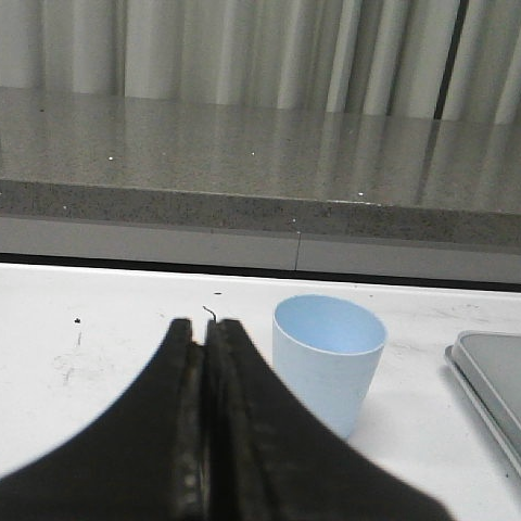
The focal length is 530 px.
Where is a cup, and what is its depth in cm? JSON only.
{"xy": [327, 357], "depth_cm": 33.0}
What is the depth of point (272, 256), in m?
0.599
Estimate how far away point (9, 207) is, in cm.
56.6
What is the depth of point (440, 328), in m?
0.523
